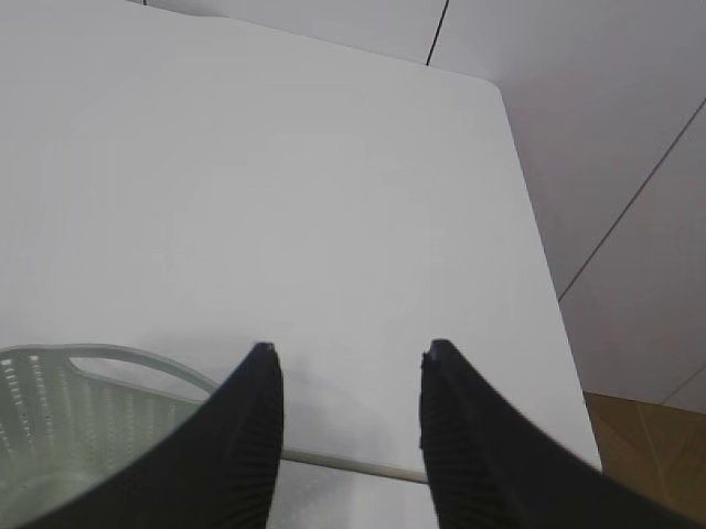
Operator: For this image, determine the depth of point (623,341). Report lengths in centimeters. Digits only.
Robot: 109.3
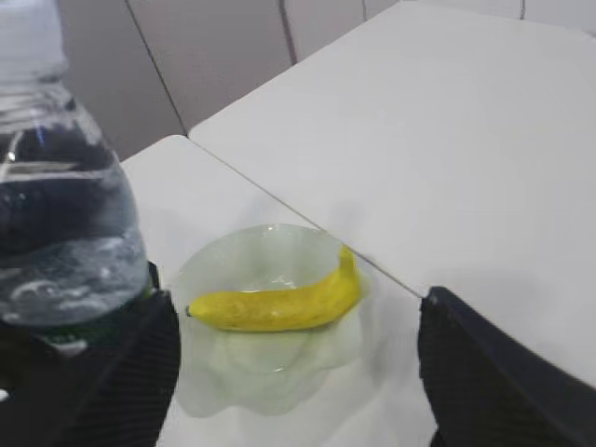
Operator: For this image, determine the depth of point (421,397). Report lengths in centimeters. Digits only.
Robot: 41.2
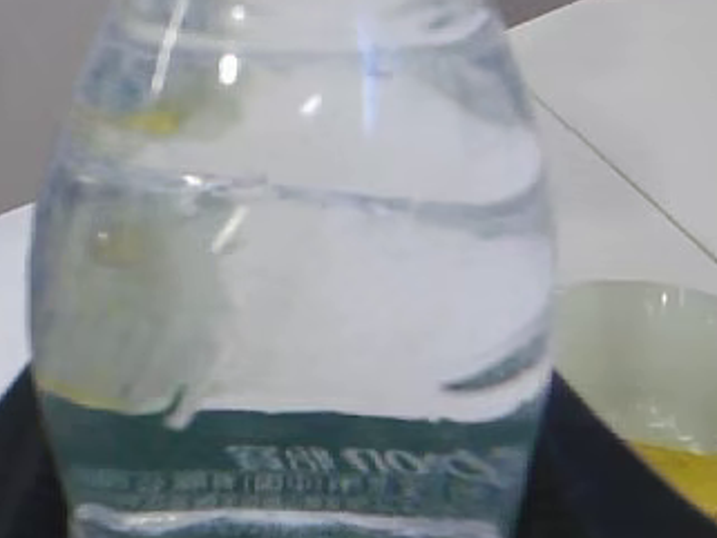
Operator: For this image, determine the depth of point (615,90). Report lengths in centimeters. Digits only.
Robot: 77.9
